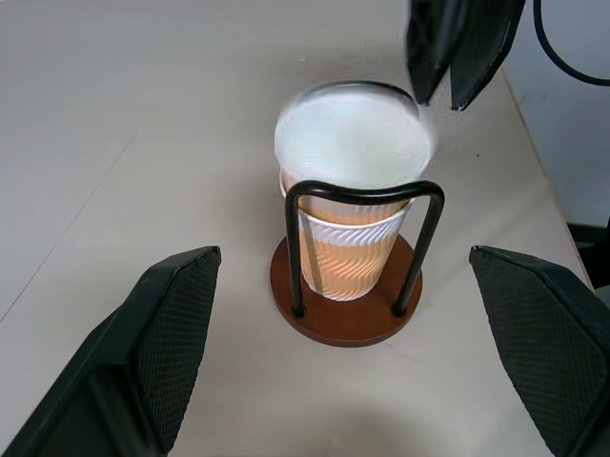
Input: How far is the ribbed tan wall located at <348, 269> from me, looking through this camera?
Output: That's 0.206 m.
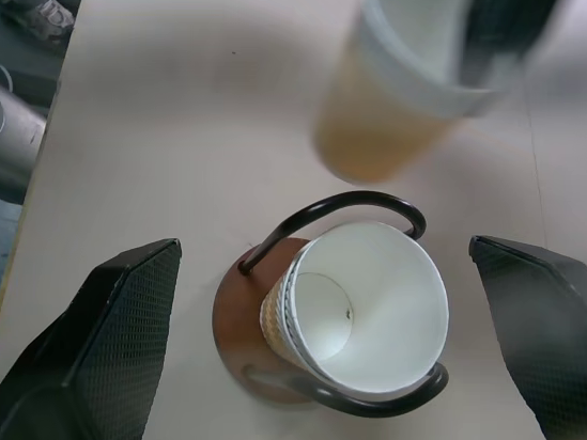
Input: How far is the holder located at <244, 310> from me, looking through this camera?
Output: That's 0.265 m.
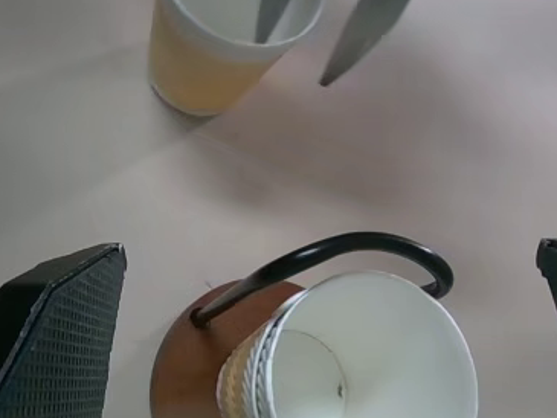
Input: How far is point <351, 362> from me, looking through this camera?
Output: That's 0.263 m.
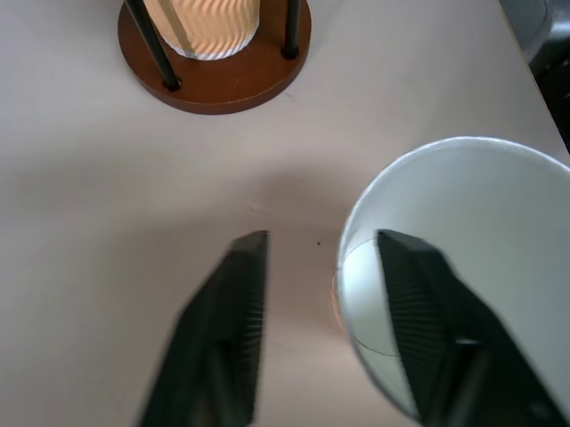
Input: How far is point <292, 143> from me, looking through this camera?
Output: That's 0.182 m.
